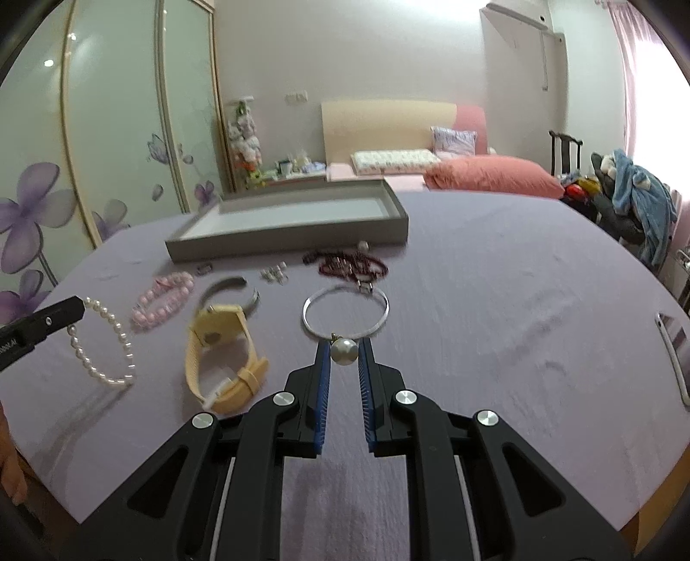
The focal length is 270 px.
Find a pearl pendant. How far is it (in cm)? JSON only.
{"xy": [343, 351], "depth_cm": 11.5}
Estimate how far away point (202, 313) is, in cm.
17.1
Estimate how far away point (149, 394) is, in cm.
15.0
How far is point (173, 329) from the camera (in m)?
0.212
